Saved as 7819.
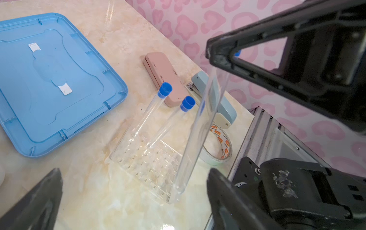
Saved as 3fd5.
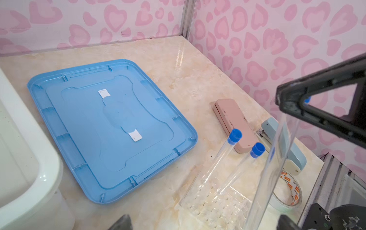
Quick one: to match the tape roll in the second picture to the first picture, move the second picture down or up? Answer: Up
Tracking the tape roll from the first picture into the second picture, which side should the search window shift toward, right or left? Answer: Right
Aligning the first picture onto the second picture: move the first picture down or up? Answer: Down
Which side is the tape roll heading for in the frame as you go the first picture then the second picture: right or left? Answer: Right
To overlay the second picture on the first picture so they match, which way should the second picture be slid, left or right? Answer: Left
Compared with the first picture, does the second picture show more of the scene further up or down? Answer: Up
